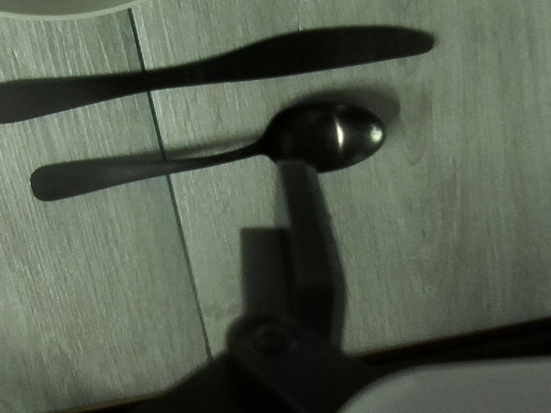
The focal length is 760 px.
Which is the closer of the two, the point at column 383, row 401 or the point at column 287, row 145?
The point at column 383, row 401.
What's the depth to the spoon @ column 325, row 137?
16.1 in.
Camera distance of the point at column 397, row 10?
16.0 in.
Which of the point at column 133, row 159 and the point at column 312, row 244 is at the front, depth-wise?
The point at column 312, row 244.
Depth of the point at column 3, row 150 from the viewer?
16.2 in.
